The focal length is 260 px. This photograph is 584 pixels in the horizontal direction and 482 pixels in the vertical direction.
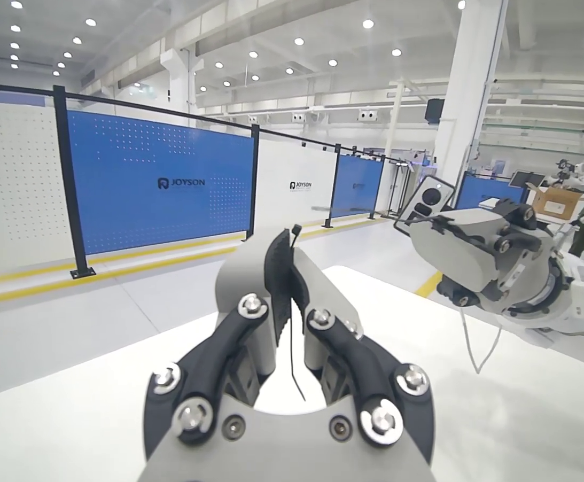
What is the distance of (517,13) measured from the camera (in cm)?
370.7

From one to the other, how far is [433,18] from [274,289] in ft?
19.838

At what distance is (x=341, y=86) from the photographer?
5.468m

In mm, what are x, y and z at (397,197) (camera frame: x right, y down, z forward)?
(1840, -747, 4497)

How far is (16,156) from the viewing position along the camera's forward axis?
49.04 inches

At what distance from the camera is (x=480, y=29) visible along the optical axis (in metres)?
3.519

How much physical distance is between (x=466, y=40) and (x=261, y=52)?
12.683ft

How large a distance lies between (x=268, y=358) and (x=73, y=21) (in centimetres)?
694.3

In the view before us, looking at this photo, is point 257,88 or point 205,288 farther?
point 257,88

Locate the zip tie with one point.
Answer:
(292, 350)

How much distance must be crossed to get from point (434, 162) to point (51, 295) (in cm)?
481.0

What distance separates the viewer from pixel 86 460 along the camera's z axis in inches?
8.61

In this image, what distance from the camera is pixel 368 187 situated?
3953mm

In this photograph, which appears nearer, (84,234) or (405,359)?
(405,359)

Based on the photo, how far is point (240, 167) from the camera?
2316 millimetres

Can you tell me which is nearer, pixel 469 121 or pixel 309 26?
pixel 469 121

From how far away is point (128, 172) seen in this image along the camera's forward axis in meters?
1.670

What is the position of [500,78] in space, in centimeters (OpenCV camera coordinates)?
(356.1, -278.6, 420.1)
